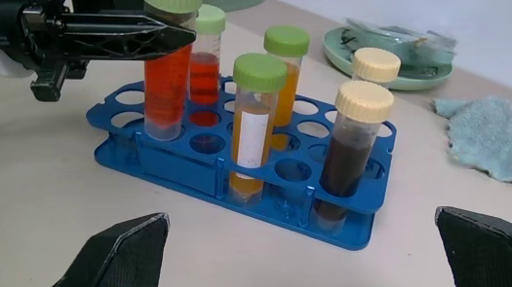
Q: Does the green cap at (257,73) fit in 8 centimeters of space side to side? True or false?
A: true
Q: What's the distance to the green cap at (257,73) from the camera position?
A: I'd estimate 0.232 meters.
